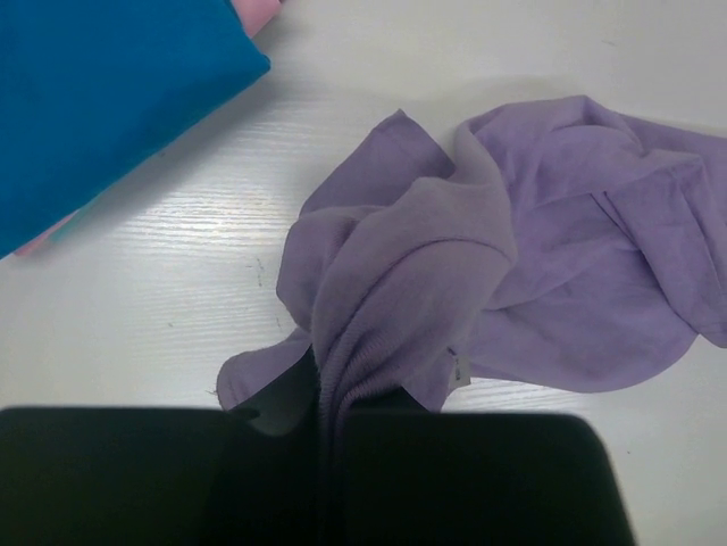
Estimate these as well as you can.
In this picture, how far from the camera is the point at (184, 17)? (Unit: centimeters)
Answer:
20.4
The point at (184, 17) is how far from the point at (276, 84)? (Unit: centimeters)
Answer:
9.2
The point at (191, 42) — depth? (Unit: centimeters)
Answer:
20.6
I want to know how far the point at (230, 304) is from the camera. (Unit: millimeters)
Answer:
310
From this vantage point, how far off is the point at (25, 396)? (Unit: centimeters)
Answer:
30.4
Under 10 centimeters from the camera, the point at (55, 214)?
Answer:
Nope
